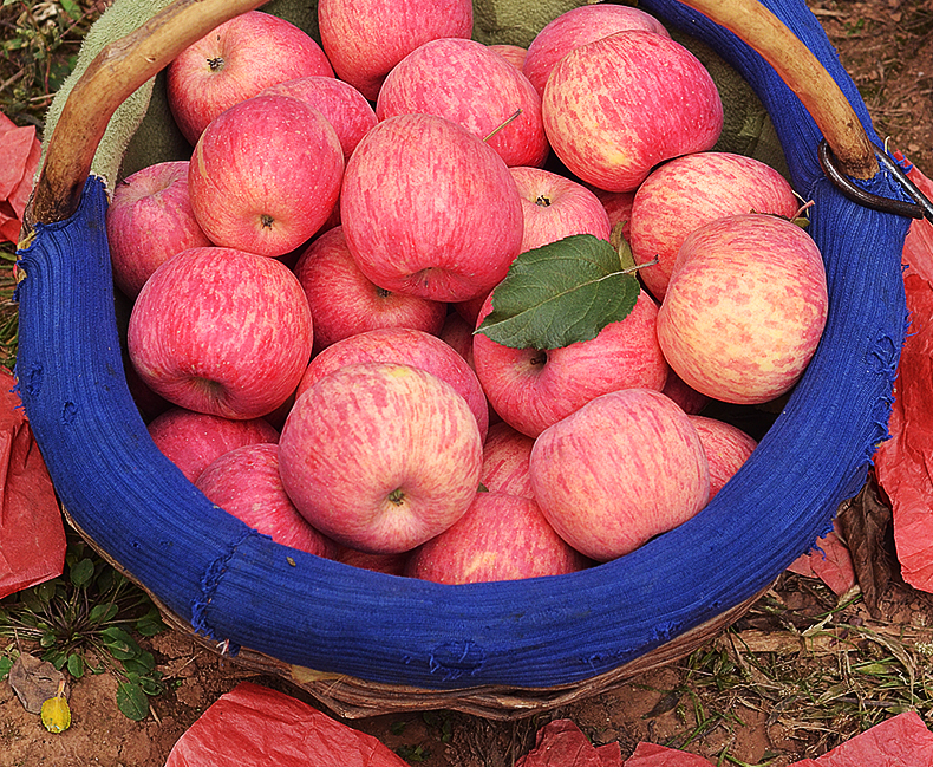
- Sanity check: how long is the green leaf seen at x=561, y=294 really? (in centimeters)
- close to 7.3 cm
- Check whether the width of the apple seen at x=380, y=455 is under 20 cm. (yes/no)
- Yes.
- open gripper how much for the green leaf seen at x=561, y=294? (in centimeters)
- About 4.4 cm.
- Say the depth of the green leaf seen at x=561, y=294. (in centimeters)
- Close to 55.5 cm.
